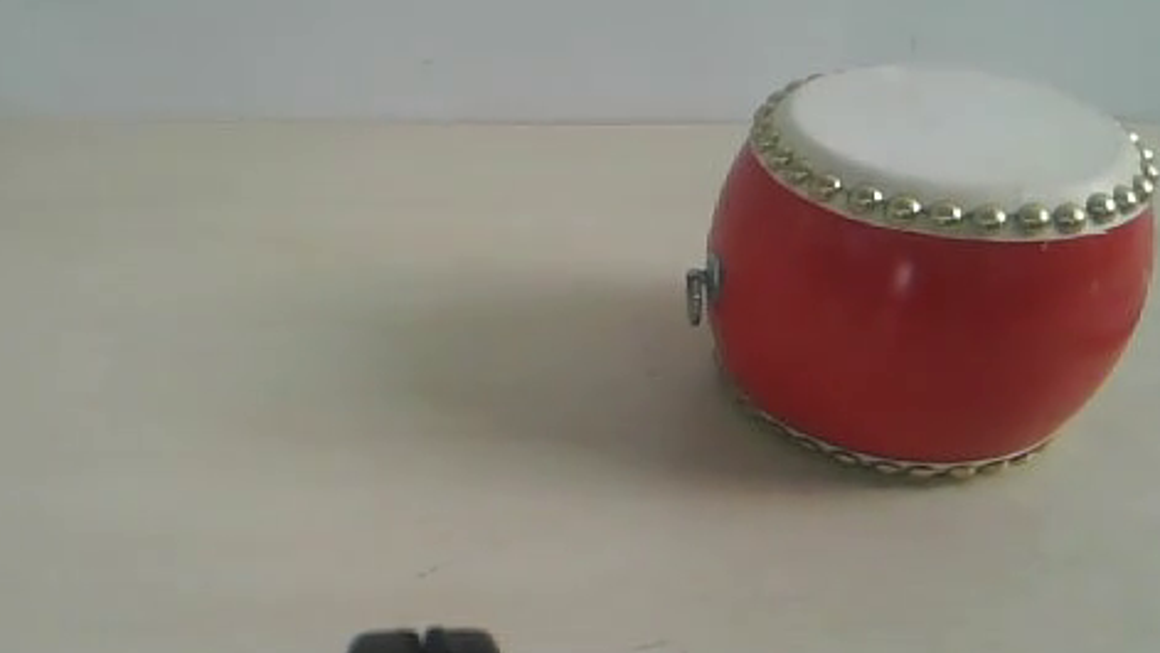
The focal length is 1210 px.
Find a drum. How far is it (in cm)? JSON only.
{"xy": [919, 289], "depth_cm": 36.3}
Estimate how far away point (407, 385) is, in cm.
46.3
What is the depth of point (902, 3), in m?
0.63
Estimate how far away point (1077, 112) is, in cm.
40.3
